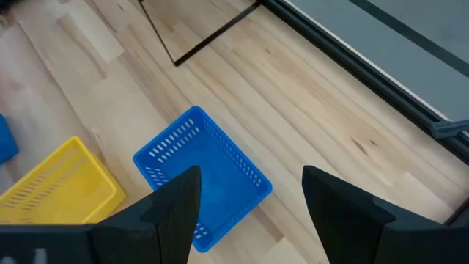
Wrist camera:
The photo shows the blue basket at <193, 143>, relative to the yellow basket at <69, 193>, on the right.
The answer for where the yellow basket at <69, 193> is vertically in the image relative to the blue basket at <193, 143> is down.
